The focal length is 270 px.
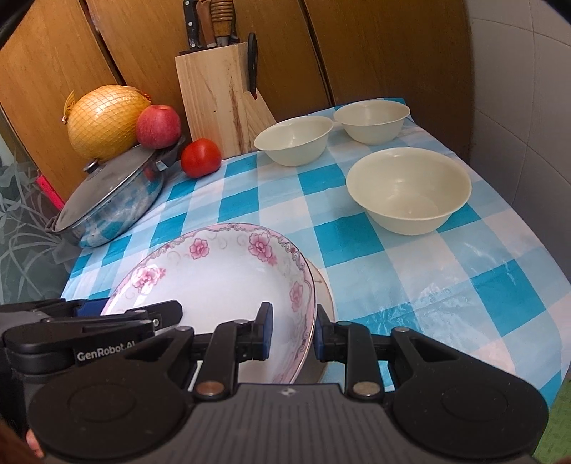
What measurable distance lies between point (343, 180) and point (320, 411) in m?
0.30

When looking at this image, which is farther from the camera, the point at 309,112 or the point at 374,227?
the point at 309,112

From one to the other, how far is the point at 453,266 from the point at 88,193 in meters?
0.50

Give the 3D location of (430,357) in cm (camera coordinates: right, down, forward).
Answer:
(4.6, 3.5, 7.3)

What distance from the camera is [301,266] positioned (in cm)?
15.0

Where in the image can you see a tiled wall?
[528, 107]

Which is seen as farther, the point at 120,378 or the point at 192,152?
the point at 192,152

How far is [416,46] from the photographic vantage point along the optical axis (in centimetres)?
38.3

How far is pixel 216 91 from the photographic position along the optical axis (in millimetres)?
370

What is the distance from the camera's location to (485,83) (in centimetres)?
39.7

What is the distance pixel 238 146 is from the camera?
44.8 cm

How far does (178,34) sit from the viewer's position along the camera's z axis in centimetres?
33.9

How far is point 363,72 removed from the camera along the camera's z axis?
17.10 inches

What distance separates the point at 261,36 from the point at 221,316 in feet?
1.57

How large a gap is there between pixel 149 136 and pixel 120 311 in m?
0.31

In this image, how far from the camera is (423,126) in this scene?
0.53 meters

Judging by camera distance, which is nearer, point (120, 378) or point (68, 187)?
point (120, 378)

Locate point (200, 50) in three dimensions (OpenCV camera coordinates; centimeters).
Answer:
(-13.8, -31.3, 31.9)
